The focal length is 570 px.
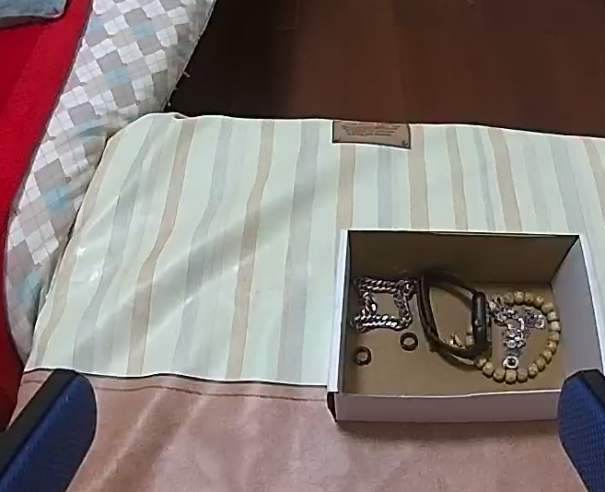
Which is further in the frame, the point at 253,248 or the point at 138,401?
the point at 253,248

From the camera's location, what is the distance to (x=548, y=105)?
117.0 centimetres

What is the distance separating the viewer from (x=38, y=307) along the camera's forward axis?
467 mm

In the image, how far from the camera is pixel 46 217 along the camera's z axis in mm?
481

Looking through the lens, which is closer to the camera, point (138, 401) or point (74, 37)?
point (138, 401)

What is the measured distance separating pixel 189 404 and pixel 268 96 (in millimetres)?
939

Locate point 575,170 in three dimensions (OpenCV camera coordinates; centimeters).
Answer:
(26.2, -6.9, 49.3)

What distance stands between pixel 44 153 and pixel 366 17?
1.082 m

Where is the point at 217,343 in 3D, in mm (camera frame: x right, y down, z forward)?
(-66, 75, 430)

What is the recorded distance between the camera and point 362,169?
0.508 metres

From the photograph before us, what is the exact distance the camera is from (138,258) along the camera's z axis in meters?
0.474

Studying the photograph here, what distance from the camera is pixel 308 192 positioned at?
0.497 meters

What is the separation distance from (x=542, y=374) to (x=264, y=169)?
0.302m

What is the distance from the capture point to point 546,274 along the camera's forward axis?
422 mm

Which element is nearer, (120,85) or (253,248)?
(253,248)

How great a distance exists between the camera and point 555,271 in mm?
419

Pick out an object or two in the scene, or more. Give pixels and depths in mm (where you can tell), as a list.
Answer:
- tan wooden bead bracelet [532,343]
- shallow open cardboard box [459,324]: 424 mm
- silver chain-link bracelet [382,304]
- brown sewn label [373,134]: 531 mm

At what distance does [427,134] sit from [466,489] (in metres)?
0.327
